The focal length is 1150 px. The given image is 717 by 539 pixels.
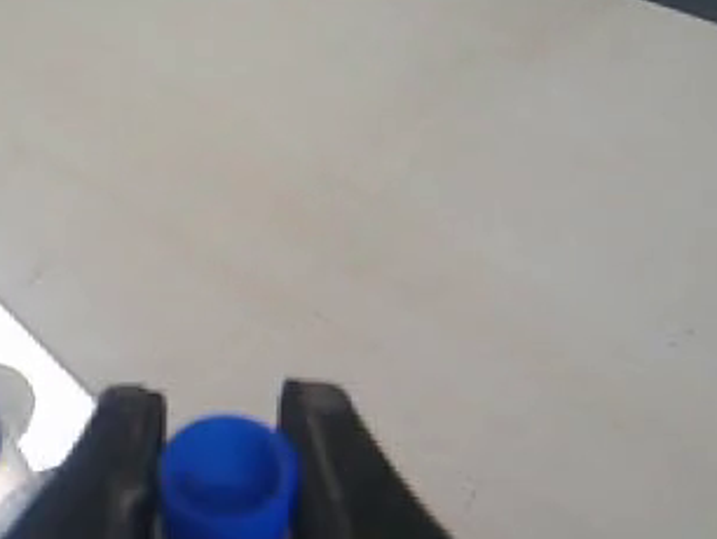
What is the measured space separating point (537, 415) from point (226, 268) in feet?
0.302

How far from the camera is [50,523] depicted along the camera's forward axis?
0.288 ft

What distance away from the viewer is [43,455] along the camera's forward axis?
0.492 ft

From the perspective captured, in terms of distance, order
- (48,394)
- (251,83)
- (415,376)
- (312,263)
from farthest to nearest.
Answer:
(251,83)
(312,263)
(415,376)
(48,394)

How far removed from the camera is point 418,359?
284 millimetres

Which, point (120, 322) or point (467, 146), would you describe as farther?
point (467, 146)

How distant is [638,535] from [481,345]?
60 millimetres

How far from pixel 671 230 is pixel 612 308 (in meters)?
0.036

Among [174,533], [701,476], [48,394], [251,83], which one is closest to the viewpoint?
[174,533]

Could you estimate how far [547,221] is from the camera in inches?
12.72

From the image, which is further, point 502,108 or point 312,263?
point 502,108

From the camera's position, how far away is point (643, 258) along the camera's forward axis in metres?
0.310

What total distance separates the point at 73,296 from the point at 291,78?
0.122 m

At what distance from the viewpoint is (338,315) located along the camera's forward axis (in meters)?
0.297

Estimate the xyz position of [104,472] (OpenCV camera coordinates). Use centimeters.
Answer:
(-2.1, 1.7, 9.6)

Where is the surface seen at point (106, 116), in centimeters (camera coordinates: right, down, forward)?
(-8.3, -5.1, 37.4)

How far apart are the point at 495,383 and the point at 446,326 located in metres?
0.022

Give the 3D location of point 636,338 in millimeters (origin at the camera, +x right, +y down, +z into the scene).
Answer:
(65, 16, 287)

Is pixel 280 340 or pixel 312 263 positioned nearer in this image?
pixel 280 340

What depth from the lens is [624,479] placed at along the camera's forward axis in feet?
0.840

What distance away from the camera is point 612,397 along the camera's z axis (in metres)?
0.273

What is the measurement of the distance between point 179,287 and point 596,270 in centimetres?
10.8

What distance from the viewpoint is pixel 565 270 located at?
1.009 feet
